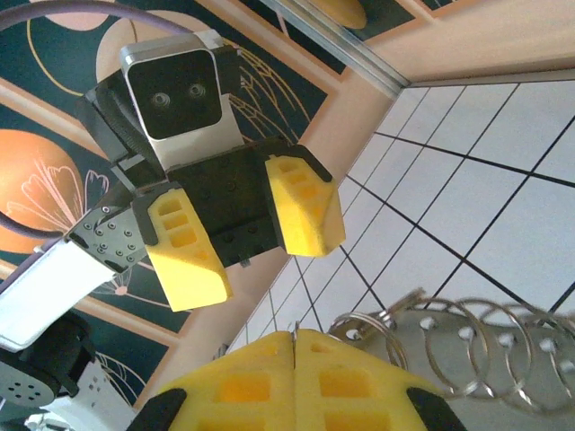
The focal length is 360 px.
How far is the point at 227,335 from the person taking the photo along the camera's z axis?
0.887 meters

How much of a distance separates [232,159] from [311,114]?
575 millimetres

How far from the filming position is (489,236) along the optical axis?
0.336 metres

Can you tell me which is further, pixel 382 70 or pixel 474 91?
pixel 382 70

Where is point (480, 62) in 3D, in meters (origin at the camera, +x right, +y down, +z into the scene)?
(0.259, -0.211, 0.472)

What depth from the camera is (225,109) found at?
0.195 meters

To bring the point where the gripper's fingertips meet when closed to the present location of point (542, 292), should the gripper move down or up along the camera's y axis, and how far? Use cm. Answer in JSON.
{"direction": "down", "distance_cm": 2.1}

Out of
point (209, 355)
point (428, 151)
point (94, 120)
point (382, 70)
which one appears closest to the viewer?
point (94, 120)

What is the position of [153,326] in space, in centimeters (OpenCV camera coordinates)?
(-32.2, 25.8, 85.0)

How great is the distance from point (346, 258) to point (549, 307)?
1.042 ft

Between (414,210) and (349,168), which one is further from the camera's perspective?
(349,168)

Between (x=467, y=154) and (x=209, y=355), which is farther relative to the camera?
(x=209, y=355)

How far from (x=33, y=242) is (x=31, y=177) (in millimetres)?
142

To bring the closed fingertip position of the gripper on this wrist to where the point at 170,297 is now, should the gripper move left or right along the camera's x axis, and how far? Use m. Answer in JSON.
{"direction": "left", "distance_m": 0.053}

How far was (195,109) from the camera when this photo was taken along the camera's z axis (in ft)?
0.611

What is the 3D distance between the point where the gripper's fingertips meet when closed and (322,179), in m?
0.103

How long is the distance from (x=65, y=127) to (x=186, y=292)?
0.696m

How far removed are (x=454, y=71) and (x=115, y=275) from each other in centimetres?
54.6

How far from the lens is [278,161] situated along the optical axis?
0.192 metres

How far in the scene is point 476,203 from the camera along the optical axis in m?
0.372

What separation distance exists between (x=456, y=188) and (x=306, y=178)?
297mm

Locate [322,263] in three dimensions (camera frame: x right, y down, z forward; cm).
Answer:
(6.1, 7.8, 62.4)

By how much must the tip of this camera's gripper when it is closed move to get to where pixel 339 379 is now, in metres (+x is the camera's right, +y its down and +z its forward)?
(0.008, -0.002, -0.022)

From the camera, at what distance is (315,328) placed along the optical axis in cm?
53.3

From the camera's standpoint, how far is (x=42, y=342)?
411 mm

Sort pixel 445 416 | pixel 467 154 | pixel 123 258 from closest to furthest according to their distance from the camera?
pixel 445 416
pixel 123 258
pixel 467 154

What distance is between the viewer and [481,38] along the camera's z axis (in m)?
0.421
